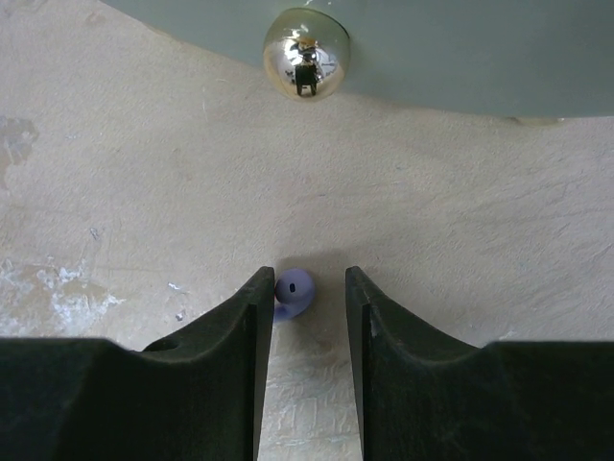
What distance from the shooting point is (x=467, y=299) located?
0.488ft

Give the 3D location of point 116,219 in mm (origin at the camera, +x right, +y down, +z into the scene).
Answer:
(-87, -7, 166)

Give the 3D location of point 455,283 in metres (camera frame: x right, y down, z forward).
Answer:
(0.056, 0.019, 0.149)

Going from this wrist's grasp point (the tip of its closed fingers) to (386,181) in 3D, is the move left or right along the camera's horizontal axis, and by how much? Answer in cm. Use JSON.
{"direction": "right", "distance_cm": 3.1}

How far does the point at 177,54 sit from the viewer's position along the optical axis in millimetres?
164

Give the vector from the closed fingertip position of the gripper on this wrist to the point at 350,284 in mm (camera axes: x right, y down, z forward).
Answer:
(14, 1, -23)

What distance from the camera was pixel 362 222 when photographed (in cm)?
15.4

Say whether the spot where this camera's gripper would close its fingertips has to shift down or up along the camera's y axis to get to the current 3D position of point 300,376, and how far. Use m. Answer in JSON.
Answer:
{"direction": "down", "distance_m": 0.042}

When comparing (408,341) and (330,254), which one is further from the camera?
(330,254)

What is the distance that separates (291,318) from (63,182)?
0.120m

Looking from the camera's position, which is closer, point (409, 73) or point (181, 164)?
point (409, 73)

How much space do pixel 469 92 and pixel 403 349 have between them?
0.074 m

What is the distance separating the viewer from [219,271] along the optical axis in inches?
6.30

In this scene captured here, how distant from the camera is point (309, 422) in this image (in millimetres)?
154

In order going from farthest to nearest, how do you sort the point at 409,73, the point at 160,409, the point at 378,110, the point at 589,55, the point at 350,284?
the point at 378,110, the point at 350,284, the point at 409,73, the point at 589,55, the point at 160,409

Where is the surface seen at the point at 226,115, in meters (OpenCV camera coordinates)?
(-0.037, -0.051, 0.161)

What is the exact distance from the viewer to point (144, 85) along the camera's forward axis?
0.166m

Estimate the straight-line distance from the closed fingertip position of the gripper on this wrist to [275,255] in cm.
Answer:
1.8

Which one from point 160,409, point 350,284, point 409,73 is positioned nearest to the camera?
point 160,409

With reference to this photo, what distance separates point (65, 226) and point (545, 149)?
207 mm

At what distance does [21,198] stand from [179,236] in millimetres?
79

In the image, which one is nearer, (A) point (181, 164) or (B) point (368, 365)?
(B) point (368, 365)

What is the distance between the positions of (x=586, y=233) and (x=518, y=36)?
0.339ft

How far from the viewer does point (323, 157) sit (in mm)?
156

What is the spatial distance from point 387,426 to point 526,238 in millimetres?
109

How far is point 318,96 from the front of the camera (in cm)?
10.1

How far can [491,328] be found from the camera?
0.148 meters
